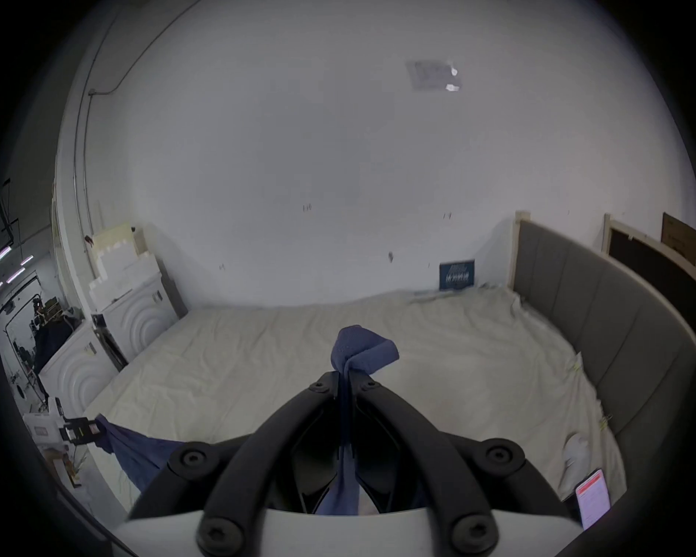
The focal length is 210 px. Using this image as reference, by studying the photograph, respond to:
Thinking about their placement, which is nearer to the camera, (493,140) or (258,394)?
(258,394)

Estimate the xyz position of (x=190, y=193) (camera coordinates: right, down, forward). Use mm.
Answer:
(-1003, -549, 1028)

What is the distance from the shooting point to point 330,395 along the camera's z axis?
0.082 m

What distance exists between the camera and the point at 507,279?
87.2cm

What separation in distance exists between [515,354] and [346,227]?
33.02 inches

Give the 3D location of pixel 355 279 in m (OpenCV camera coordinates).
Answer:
(0.037, 0.006, 1.053)

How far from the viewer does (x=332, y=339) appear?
0.771 metres

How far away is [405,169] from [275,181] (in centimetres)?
60.7

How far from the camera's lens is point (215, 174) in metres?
0.948

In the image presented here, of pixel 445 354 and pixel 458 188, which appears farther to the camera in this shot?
pixel 458 188

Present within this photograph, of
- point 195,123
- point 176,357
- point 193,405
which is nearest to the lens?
point 193,405

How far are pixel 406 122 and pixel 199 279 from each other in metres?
1.615

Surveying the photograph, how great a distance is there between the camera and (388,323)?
791mm

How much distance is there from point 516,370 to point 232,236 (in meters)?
1.412

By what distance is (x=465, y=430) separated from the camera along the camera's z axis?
13.34 inches

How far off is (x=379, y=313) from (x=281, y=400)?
0.523 metres

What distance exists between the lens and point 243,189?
965mm

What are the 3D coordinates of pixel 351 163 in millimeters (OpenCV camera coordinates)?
(16, -497, 825)

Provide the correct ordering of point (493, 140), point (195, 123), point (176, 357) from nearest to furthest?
1. point (493, 140)
2. point (176, 357)
3. point (195, 123)

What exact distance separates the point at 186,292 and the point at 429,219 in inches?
71.21

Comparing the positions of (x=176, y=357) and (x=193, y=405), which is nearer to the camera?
(x=193, y=405)

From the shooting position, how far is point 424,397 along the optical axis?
45.7cm

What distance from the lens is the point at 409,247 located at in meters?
0.931
